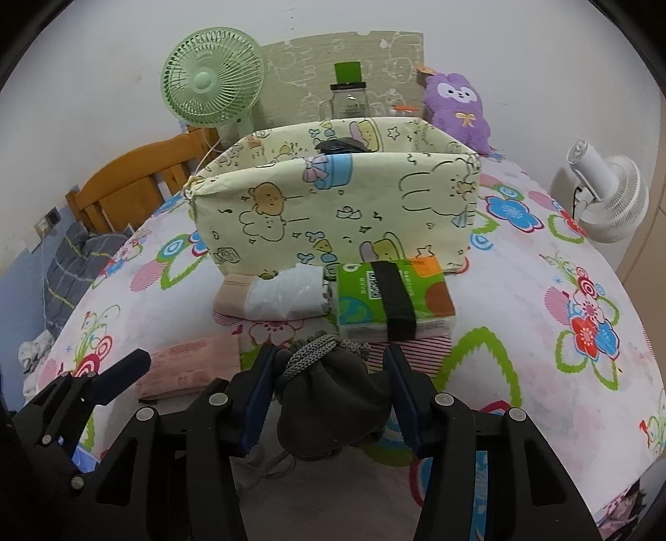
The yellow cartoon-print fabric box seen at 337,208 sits 15 centimetres from the camera.
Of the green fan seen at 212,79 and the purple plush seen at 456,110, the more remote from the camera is the purple plush.
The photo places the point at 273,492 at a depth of 10 centimetres.
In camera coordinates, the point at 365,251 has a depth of 17 centimetres.
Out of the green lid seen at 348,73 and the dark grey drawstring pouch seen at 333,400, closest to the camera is the dark grey drawstring pouch.
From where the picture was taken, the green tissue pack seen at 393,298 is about 15 centimetres away.
